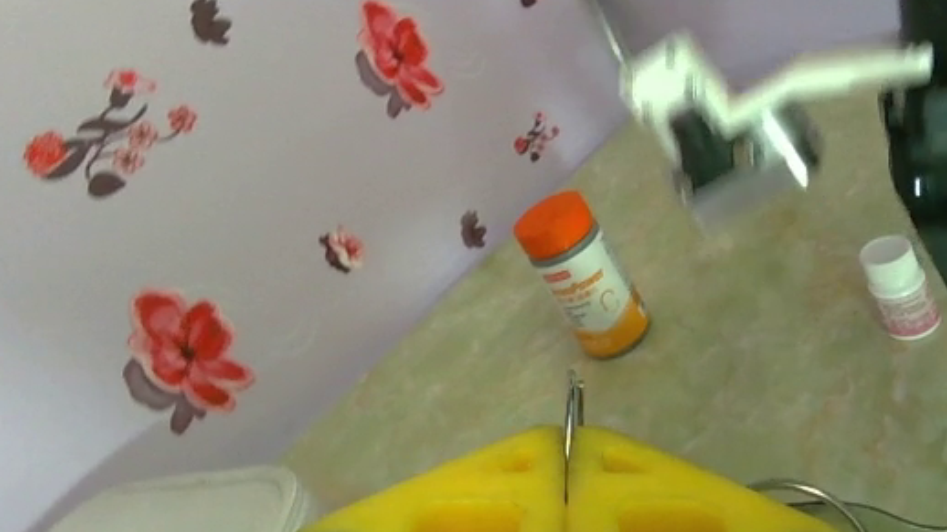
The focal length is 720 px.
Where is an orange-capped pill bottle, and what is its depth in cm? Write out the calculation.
Pixel: (585, 282)
Edge pixels: (541, 202), (625, 352)
Apparent size = sqrt((625 - 541)**2 + (352 - 202)**2) = 172 px
True size ~ 11.6 cm
Distance = focal length * true size / apparent size = 720 * 11.6 / 172 = 48.6 cm
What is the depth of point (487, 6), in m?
0.802
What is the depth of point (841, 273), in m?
0.452
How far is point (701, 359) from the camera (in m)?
0.447
